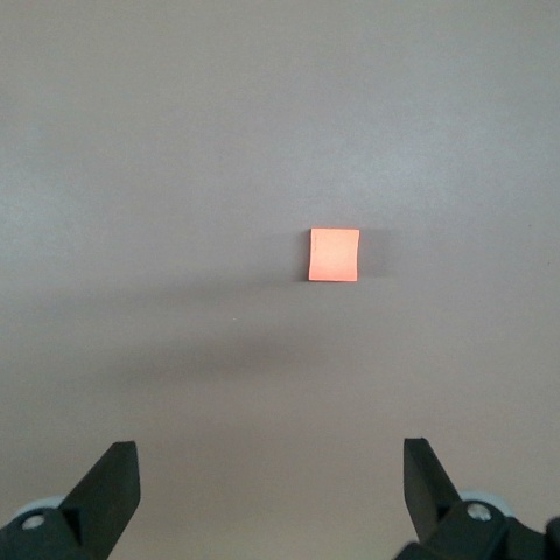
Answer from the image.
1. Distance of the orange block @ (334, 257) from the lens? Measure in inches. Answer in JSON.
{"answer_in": 21.7}
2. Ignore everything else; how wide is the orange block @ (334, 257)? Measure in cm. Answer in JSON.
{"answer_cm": 5.5}
